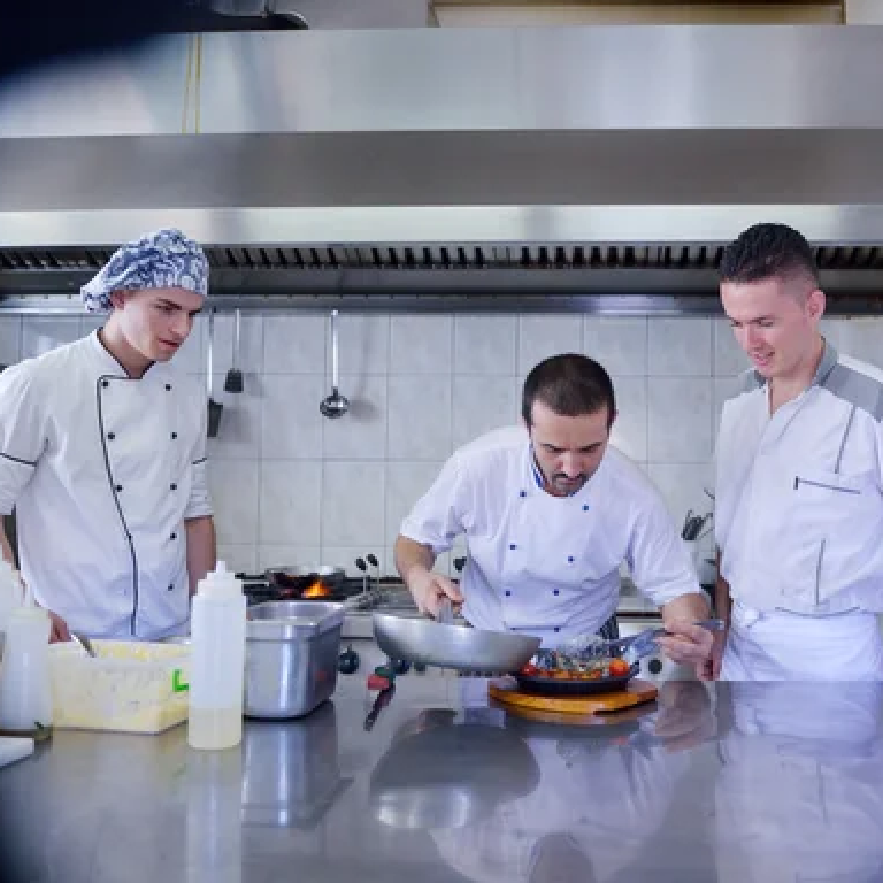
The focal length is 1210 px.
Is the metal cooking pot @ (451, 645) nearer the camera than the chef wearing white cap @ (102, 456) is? Yes
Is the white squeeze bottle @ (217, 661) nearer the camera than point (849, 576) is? Yes
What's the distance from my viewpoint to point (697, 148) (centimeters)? 288.9
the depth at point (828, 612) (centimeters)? 229.9
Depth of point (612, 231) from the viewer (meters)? 2.865
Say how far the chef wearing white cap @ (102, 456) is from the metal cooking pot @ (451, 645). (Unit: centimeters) 96.5
